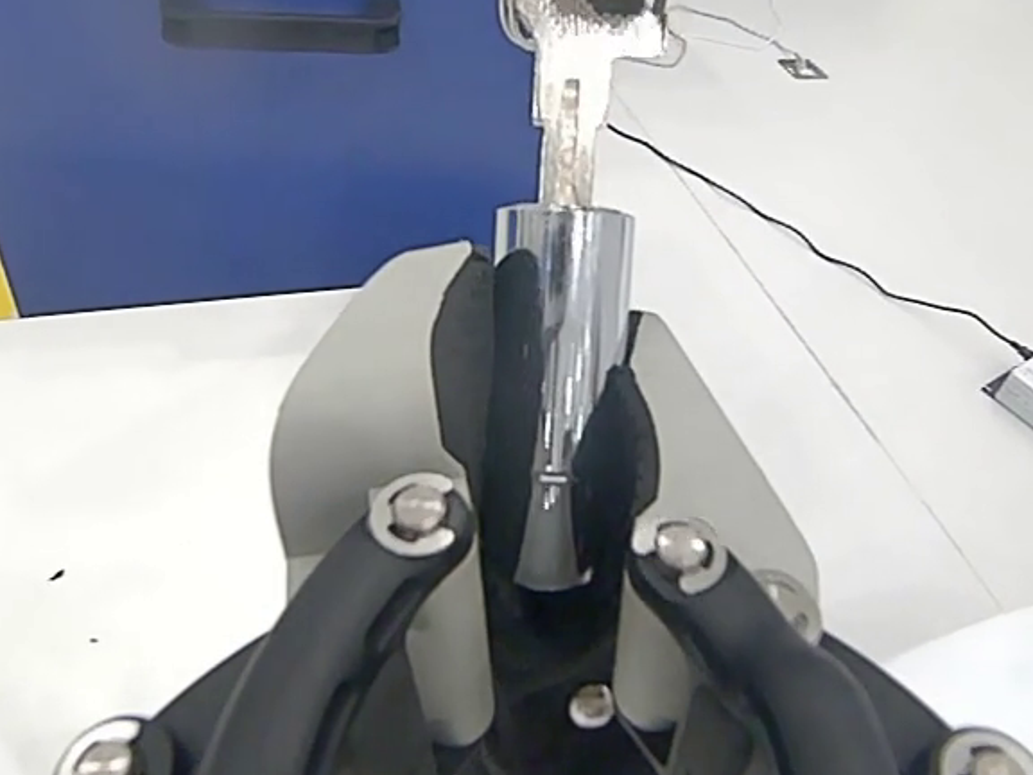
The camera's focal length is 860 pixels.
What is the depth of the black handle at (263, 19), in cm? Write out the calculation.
True size ≈ 13.8 cm
Opposite edges: (160, 14), (398, 27)
Size in pixels = √((398 - 160)² + (27 - 14)²) = 238 px
Distance = focal length × true size / size in pixels = 860 × 13.8 / 238 = 49.9 cm
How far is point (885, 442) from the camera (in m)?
1.456
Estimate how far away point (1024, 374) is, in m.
1.532
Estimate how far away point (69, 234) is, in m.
0.580
